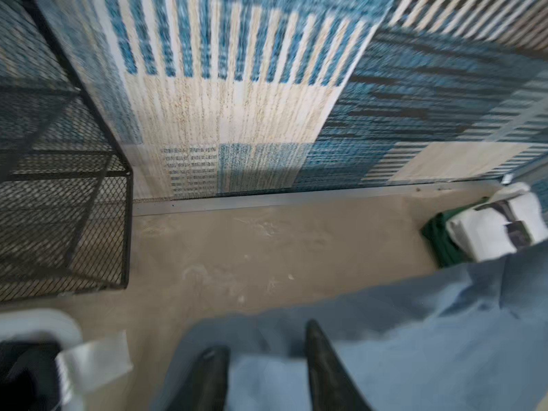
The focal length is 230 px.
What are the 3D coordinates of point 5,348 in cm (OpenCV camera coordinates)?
(-20.0, 10.0, 16.8)

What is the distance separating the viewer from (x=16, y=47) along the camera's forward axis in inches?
5.73

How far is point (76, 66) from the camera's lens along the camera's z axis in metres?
0.173

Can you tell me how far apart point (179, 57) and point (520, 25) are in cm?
32.3

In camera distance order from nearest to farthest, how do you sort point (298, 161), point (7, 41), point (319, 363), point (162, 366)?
point (319, 363) → point (7, 41) → point (162, 366) → point (298, 161)

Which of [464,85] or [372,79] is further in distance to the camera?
[464,85]

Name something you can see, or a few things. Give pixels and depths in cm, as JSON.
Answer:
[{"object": "folded dark green t-shirt", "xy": [438, 241], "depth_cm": 40.6}]

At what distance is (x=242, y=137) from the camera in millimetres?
282

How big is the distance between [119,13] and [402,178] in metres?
0.497

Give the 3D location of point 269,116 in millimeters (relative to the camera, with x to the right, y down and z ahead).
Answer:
(-6, -97, 262)

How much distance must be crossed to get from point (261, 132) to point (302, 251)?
18.2cm

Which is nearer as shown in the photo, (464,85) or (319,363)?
(319,363)

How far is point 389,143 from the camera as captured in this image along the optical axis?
0.360 metres

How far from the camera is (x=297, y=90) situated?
0.239 meters

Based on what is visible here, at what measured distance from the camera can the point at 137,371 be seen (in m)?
0.260

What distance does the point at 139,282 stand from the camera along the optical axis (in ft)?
0.963

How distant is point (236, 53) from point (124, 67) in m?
0.093

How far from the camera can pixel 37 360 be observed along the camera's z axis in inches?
6.32
